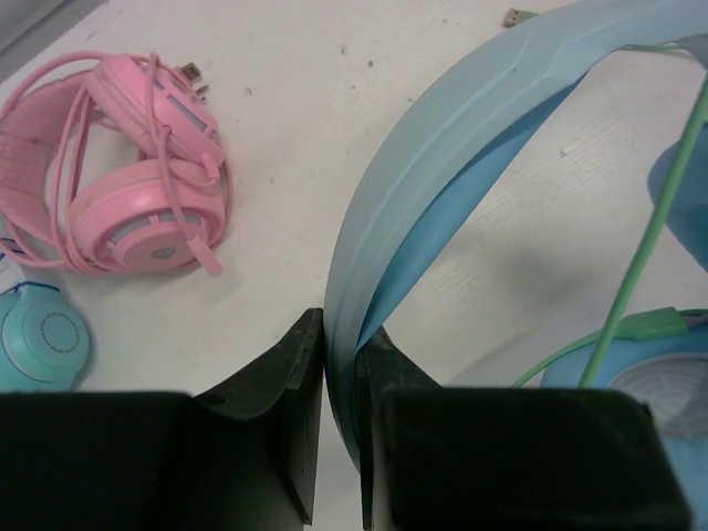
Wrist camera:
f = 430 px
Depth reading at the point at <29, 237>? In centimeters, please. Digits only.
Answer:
35.4
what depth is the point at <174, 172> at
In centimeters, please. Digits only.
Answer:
28.1
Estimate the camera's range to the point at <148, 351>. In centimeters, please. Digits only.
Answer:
36.8
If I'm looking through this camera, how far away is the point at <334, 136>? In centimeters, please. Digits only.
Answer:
36.2
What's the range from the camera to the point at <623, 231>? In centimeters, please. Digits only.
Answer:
33.0
